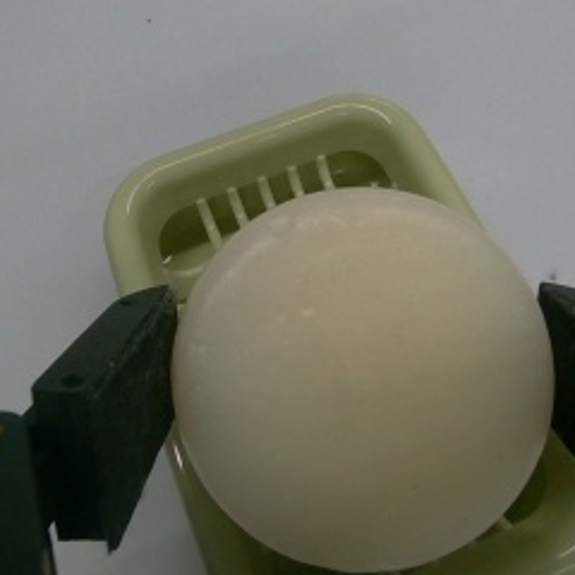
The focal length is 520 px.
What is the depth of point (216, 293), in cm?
8.3
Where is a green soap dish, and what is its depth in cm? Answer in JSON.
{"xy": [346, 142], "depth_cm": 14.1}
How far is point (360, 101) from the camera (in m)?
0.136
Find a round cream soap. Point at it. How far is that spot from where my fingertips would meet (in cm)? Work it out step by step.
Where the fingertips would meet: at (346, 322), depth ≈ 11.4 cm
Round cream soap: at (362, 360), depth ≈ 7.8 cm
Ahead = object depth - fingertip depth = 7.8 - 11.4 = -3.6 cm
Right of the fingertips ≈ -0.1 cm
Down from the fingertips ≈ 0.3 cm
Straight-line distance = √(ahead² + right² + down²) = √((-3.6)² + (-0.1)² + 0.3²) = 3.6 cm
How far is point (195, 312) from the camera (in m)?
0.084
